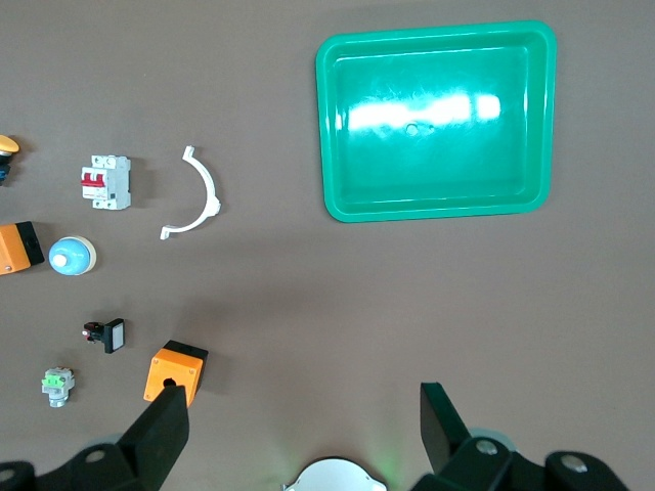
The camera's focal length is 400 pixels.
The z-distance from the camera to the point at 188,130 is 60 cm.
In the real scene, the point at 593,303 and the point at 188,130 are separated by 70 cm, point to point.
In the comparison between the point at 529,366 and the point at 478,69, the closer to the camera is the point at 478,69.
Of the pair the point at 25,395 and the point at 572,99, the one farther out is the point at 25,395.
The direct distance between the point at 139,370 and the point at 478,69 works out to 74 cm.
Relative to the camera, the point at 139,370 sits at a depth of 69 cm.
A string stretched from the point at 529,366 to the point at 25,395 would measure 89 cm.
